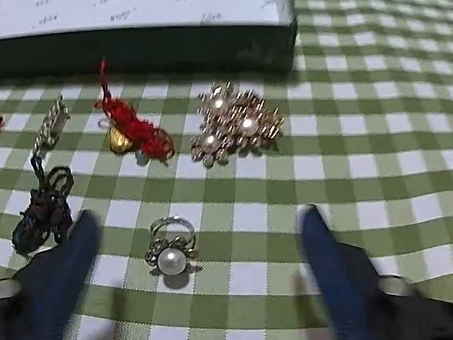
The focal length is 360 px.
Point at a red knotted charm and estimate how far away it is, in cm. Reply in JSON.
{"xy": [154, 142], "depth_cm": 18.3}
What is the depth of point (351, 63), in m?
0.23
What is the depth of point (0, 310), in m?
0.06
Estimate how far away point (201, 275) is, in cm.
13.9
